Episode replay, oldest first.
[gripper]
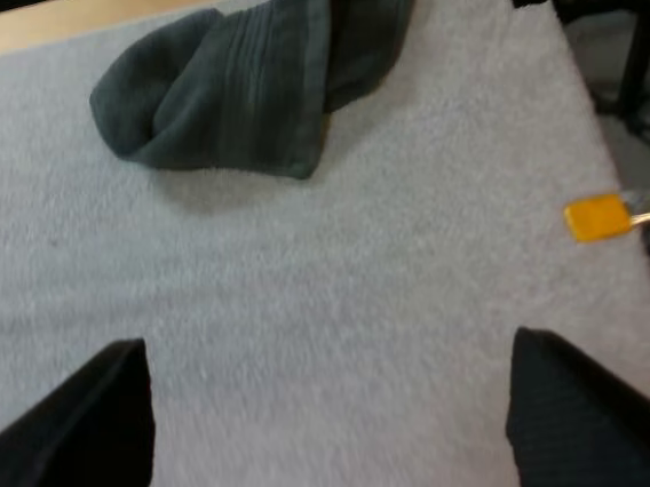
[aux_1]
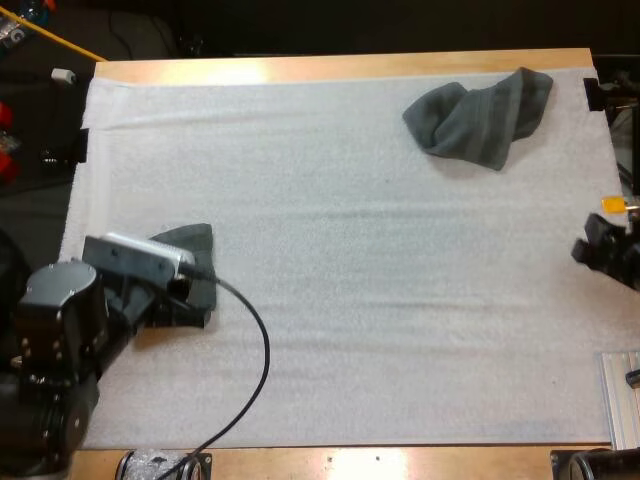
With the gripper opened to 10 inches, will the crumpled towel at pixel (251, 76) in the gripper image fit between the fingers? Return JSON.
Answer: {"answer": true}
